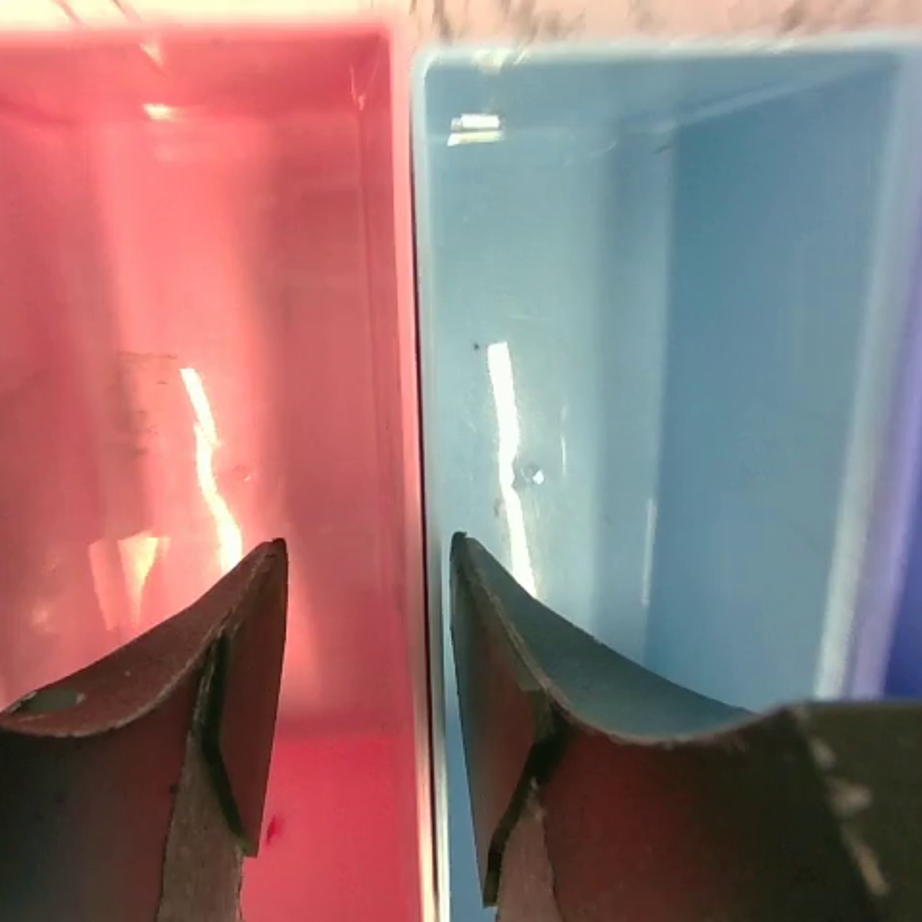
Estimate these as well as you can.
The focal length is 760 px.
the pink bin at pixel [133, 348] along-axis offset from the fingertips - 5 cm
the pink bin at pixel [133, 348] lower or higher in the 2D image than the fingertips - higher
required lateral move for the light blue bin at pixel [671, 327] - right
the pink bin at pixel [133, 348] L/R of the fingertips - left
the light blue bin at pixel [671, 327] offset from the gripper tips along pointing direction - 6 cm
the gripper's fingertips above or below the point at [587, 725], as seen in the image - above
